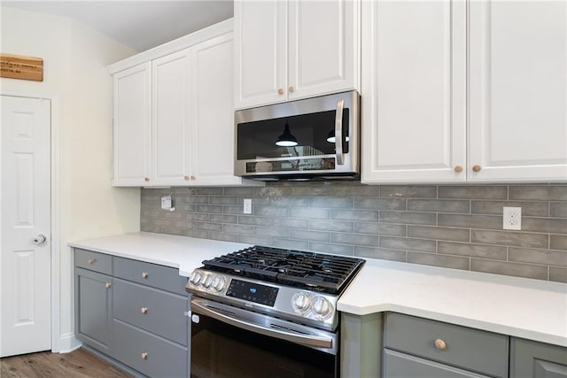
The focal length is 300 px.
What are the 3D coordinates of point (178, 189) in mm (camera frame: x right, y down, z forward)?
(-961, 0, 2752)

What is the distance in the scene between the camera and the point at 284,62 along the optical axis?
1.69 m

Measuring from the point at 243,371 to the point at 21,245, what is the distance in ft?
7.14

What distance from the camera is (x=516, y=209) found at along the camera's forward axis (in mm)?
1488

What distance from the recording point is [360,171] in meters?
1.55

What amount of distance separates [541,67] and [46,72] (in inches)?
128

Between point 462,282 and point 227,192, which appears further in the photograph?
point 227,192

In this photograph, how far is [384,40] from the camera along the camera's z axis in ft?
4.79

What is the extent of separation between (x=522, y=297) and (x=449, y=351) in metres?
0.43

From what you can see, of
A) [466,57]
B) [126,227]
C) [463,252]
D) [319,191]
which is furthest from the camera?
[126,227]

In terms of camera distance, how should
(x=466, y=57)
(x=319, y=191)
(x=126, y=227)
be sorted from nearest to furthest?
(x=466, y=57) < (x=319, y=191) < (x=126, y=227)

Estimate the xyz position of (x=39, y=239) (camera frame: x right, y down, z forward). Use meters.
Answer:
(-1.99, 0.41, 2.45)

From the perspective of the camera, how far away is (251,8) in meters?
1.80

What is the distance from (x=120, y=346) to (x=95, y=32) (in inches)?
104

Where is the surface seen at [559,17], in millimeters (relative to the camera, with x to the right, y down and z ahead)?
(1048, -652, 1142)

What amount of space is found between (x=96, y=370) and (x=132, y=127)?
75.9 inches

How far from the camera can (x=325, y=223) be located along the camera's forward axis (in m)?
2.00

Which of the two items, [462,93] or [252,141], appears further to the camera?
[252,141]

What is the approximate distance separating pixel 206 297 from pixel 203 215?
1.12 metres

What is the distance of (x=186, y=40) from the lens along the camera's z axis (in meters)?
2.22

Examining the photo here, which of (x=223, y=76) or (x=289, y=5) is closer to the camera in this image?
(x=289, y=5)

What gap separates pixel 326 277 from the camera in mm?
1368

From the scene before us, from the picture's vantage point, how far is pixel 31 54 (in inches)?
95.5
